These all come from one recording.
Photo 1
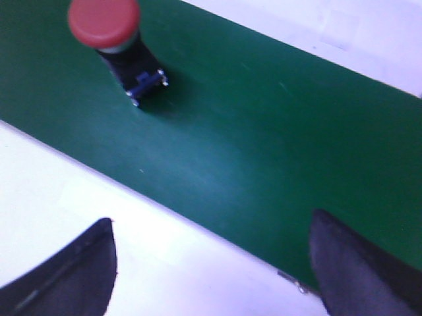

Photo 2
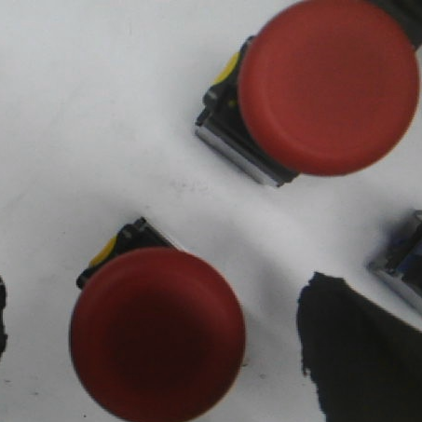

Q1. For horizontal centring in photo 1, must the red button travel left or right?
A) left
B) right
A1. B) right

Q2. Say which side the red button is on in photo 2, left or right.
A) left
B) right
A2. B) right

